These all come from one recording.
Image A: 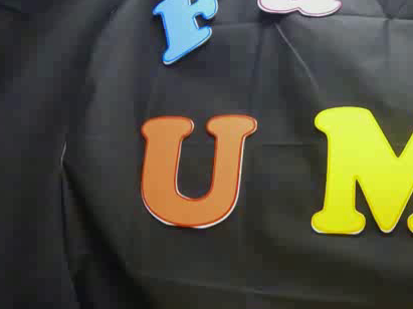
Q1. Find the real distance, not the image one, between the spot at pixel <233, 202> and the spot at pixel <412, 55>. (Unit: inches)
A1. Around 21.3 inches.

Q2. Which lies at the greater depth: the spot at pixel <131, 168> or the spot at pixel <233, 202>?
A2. The spot at pixel <131, 168> sits farther back.

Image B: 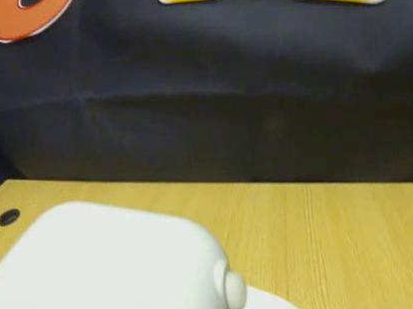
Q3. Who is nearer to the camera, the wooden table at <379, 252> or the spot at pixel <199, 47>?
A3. the wooden table at <379, 252>

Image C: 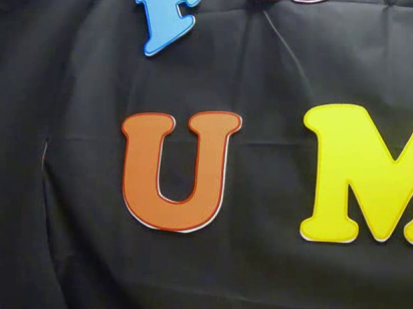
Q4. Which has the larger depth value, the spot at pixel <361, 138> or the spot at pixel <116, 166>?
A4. The spot at pixel <116, 166> is the farther one.

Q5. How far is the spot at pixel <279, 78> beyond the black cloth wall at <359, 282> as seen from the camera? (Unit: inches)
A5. Around 4.4 inches deeper.

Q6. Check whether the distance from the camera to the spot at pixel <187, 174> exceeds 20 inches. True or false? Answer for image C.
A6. True

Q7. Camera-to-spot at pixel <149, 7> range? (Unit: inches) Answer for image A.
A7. Estimated at 36.1 inches.

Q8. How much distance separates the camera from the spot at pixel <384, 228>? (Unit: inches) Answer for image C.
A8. Approximately 19.2 inches.

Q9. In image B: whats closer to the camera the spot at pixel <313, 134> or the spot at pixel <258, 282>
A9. The spot at pixel <258, 282> is nearer the lens.

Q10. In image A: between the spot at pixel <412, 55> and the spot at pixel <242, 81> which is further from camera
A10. The spot at pixel <242, 81> lies farther out.

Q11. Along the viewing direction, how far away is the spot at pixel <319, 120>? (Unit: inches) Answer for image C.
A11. It's roughly 22.1 inches from the lens.

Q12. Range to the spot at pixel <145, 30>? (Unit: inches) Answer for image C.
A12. I'd estimate 30.8 inches.

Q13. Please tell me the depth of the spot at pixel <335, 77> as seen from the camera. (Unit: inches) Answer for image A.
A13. Depth: 24.8 inches.

